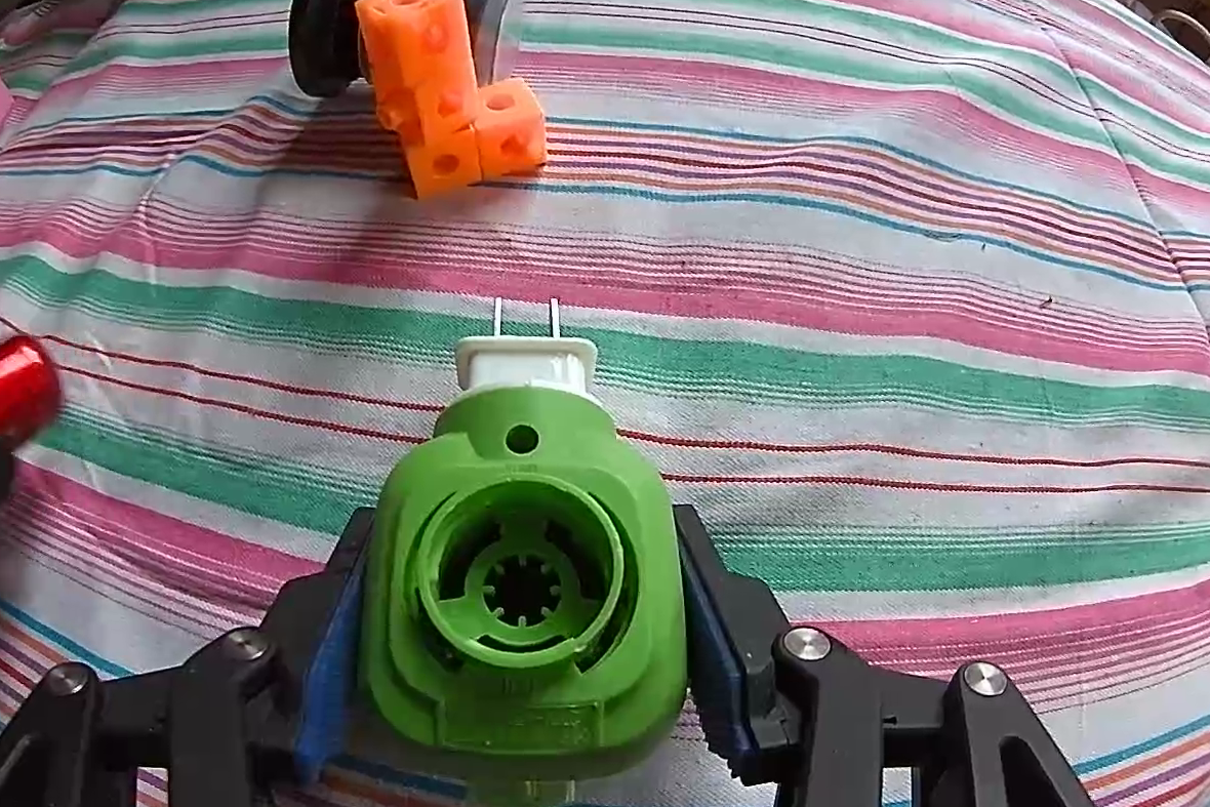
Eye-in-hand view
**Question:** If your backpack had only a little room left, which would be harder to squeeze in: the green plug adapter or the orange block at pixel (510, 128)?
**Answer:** The green plug adapter.

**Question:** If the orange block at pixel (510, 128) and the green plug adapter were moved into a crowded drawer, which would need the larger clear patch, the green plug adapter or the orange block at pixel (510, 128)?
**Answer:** The green plug adapter.

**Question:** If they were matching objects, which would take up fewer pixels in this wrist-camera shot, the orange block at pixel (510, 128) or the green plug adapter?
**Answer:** The orange block.

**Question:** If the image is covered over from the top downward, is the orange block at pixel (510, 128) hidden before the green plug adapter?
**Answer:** Yes.

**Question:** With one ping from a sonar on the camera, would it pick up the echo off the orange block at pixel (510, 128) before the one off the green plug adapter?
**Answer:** No.

